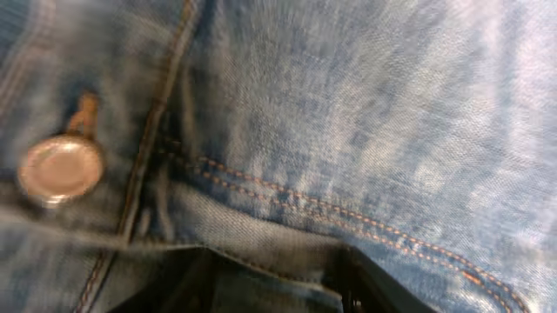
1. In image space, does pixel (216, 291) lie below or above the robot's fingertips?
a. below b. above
a. below
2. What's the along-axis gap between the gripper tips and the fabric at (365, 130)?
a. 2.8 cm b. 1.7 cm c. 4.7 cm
a. 2.8 cm
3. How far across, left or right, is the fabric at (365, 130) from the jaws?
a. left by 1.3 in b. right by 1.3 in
b. right by 1.3 in
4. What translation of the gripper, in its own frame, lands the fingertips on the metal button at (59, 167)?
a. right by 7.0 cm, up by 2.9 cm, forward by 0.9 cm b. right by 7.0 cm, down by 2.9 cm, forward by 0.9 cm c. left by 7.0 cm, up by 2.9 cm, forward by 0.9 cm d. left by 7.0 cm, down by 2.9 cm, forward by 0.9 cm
c. left by 7.0 cm, up by 2.9 cm, forward by 0.9 cm
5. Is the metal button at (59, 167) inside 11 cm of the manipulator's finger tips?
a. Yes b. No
a. Yes
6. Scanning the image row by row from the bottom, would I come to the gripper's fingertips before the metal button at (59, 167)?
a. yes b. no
a. yes
